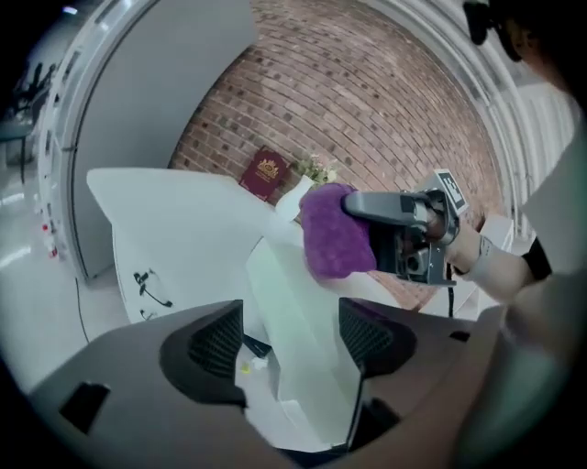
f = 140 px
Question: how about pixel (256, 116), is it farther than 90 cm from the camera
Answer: nope

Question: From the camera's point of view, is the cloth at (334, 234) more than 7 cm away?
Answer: yep

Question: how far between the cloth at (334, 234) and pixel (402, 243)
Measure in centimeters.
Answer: 11.5

